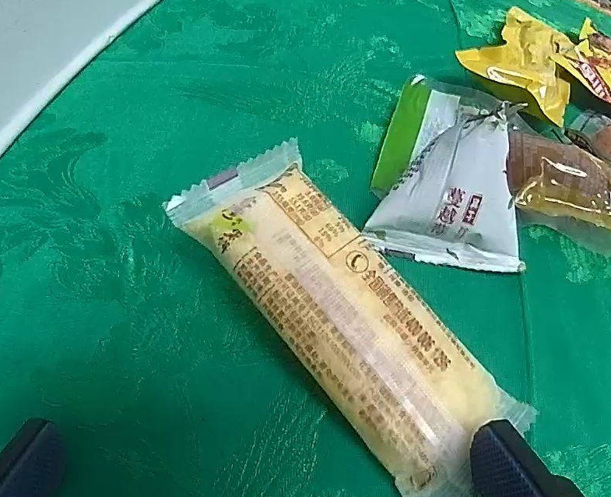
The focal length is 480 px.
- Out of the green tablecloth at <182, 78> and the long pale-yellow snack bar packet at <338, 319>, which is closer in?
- the long pale-yellow snack bar packet
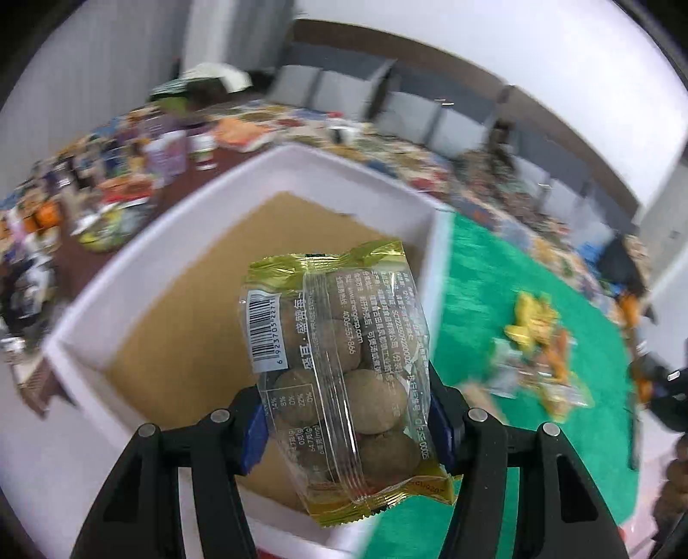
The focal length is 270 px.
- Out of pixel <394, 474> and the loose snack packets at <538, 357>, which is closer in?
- pixel <394, 474>
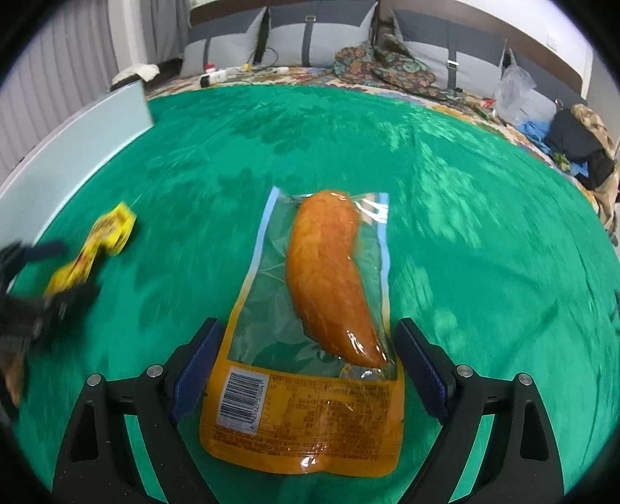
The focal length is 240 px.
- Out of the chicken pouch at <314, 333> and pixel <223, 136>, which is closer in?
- the chicken pouch at <314, 333>
